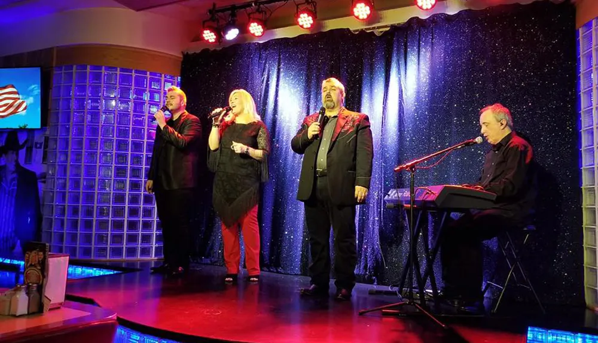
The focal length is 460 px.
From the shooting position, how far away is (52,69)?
221 inches

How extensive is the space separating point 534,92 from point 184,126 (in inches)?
121

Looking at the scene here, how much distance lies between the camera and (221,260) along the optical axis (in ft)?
16.8

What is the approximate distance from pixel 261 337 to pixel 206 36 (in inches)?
154

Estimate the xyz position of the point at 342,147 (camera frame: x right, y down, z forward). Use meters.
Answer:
(0.32, -0.18, 3.39)

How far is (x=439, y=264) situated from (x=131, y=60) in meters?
4.11

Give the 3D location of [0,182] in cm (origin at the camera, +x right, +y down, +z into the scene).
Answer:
(-376, 14, 579)

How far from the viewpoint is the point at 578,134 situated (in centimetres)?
368

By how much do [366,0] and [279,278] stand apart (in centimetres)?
276

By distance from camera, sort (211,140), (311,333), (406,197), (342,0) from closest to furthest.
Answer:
(311,333) < (406,197) < (211,140) < (342,0)

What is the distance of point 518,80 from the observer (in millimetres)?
3861

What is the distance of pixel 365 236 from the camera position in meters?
4.31

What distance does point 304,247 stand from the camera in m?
4.59

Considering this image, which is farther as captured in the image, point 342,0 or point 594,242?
point 342,0

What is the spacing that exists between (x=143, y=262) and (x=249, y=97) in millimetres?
2364

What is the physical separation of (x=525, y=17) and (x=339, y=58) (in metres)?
1.70

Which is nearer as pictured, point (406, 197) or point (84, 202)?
point (406, 197)

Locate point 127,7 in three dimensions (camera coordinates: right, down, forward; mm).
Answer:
(-2007, -1920, 5387)

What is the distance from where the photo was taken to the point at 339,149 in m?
3.39

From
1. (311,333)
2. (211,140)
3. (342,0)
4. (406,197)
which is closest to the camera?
(311,333)

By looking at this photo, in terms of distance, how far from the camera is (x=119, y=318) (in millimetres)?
2684

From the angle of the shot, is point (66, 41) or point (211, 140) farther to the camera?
point (66, 41)

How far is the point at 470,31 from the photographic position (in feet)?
13.4
